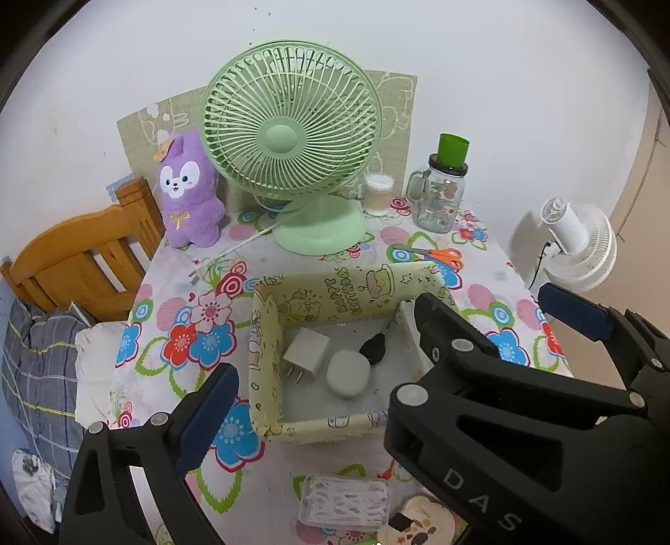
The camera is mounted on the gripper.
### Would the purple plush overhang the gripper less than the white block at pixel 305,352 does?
no

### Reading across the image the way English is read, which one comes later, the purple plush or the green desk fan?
the green desk fan

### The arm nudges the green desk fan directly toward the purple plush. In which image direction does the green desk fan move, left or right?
left

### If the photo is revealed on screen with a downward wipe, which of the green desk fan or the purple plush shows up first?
the green desk fan

